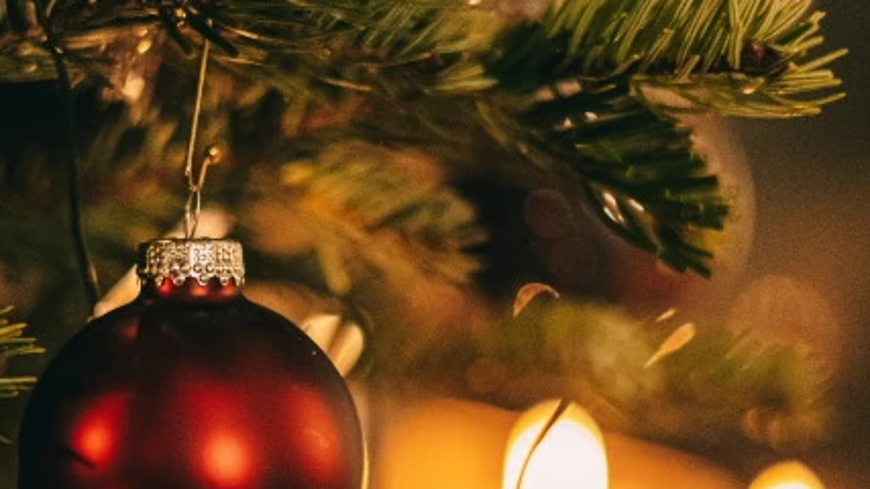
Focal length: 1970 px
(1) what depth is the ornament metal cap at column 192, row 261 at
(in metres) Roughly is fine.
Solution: Estimated at 0.35 metres.
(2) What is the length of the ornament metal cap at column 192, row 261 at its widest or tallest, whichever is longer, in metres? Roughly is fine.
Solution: Looks like 0.02 metres.
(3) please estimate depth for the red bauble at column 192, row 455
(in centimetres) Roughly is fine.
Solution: Somewhere near 33 centimetres.
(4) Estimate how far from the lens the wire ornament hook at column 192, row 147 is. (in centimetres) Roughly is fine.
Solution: 37 centimetres from the camera.
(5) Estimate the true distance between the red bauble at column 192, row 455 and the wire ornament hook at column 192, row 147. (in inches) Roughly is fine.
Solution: Around 3 inches.
